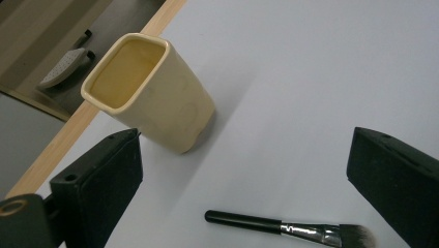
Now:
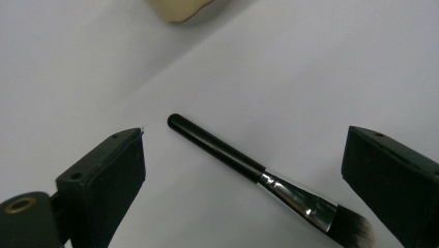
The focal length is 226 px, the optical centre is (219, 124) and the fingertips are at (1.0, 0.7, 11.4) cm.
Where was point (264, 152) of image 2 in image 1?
[278, 211]
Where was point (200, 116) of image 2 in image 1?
[224, 204]
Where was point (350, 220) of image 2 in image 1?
[351, 230]
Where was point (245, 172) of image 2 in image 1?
[269, 229]
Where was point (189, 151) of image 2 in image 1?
[227, 232]
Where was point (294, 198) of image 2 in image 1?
[310, 232]
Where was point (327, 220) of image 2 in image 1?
[337, 238]
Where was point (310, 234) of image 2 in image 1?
out of view
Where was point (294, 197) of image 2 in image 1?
[309, 232]
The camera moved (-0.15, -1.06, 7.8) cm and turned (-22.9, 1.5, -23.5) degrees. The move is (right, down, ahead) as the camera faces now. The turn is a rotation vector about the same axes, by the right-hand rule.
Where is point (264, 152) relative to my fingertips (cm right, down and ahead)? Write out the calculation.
In image 1: (278, 211)
Lens distortion: small
With the camera's turn undone = (278, 211) rotated by (22.9, -1.5, 23.5) degrees = (249, 132)
Disparity in y = 132 - 152 = -20 px
Pixels from centre = 132 - 124 = 8 px
Depth = (focal length × move down - pixels from centre × move ahead) / disparity = (226 × (-1.06) - 8 × 7.8) / (-20) = (-239.56 - 62.4) / (-20) = -301.96 / (-20) = 15.1 cm
Right of the camera = (x - centre x) × depth / focal length = (264 - 219) × 15.1 / 226 = 3.0 cm
Down from the camera = (y - centre y) × depth / focal length = (152 - 124) × 15.1 / 226 = 1.9 cm
From the fingertips = (right, down, depth) - fingertips = (3.0, 1.9, 15.1) - (1.0, 0.7, 11.4) = (2.0, 1.2, 3.7) cm
Is that point where the fingertips would close? no
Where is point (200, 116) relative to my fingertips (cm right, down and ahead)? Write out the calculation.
In image 1: (224, 204)
Lens distortion: small
With the camera's turn undone = (224, 204) rotated by (22.9, -1.5, 23.5) degrees = (205, 107)
Disparity in y = 107 - 116 = -9 px, too small to triangulate
Estimated depth ≈ 16.0 cm
Right of the camera = (x - centre x) × depth / focal length = (200 - 219) × 16.0 / 226 = -1.3 cm
Down from the camera = (y - centre y) × depth / focal length = (116 - 124) × 16.0 / 226 = -0.6 cm
From the fingertips = (right, down, depth) - fingertips = (-1.3, -0.6, 16.0) - (1.0, 0.7, 11.4) = (-2.3, -1.3, 4.6) cm
Is that point where the fingertips would close? no
